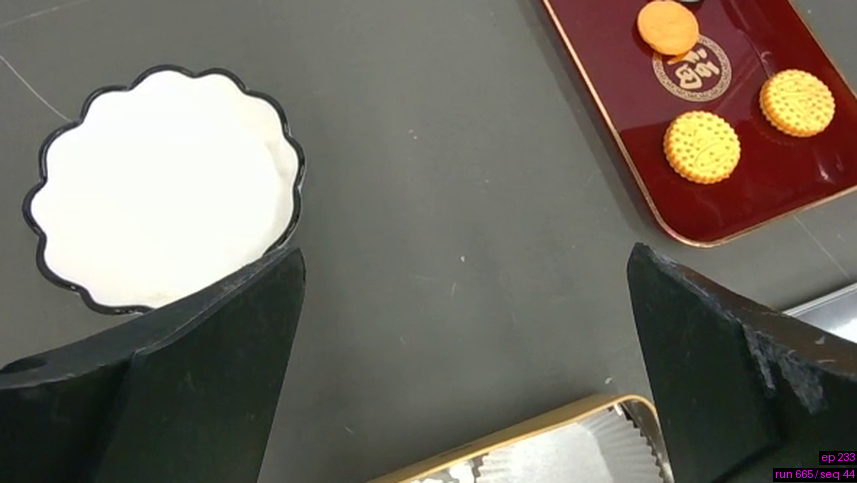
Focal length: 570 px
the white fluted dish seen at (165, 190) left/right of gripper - Left
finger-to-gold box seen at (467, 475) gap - 17.8cm
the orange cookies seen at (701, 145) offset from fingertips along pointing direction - 16.9cm
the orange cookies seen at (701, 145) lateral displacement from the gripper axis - Right 15.0cm
